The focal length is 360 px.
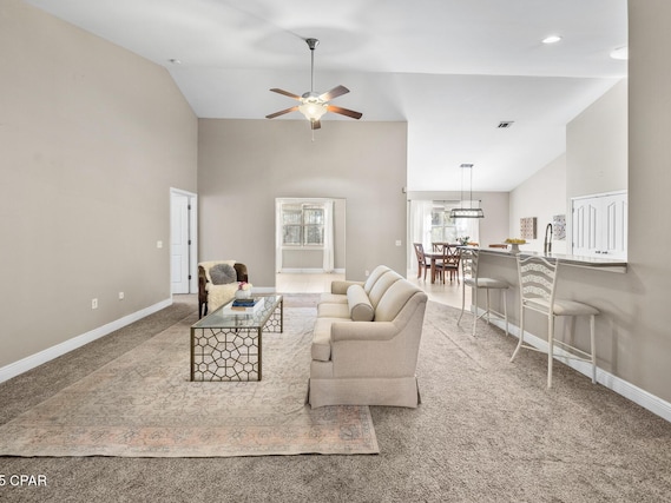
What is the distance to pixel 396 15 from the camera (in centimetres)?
338

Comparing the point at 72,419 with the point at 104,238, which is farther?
the point at 104,238

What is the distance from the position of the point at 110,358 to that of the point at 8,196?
65.6 inches

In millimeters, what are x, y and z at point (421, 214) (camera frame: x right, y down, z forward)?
(2783, -1179, 11546)

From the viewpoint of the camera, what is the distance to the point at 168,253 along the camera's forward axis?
5.99m

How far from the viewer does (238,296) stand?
12.1 ft

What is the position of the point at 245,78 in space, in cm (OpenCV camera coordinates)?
(-146, -283, 589)

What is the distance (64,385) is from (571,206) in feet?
26.8

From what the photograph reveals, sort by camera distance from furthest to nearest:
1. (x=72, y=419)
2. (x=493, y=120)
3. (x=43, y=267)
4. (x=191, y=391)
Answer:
(x=493, y=120)
(x=43, y=267)
(x=191, y=391)
(x=72, y=419)

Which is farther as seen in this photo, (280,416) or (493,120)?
(493,120)

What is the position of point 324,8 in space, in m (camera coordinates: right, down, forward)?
(-0.10, -2.25, 3.33)

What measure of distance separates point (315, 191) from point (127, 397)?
515 cm

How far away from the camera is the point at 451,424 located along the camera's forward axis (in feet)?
7.45

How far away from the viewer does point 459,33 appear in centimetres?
365

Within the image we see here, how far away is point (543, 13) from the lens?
3259 millimetres

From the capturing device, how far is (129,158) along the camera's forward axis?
4799mm

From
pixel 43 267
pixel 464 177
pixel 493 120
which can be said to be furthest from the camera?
pixel 464 177

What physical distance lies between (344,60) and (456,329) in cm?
371

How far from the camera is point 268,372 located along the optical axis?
3.10m

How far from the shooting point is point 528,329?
3930 mm

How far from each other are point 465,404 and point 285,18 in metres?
3.79

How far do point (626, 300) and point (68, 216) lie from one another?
5.07 metres

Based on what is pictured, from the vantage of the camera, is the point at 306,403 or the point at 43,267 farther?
the point at 43,267
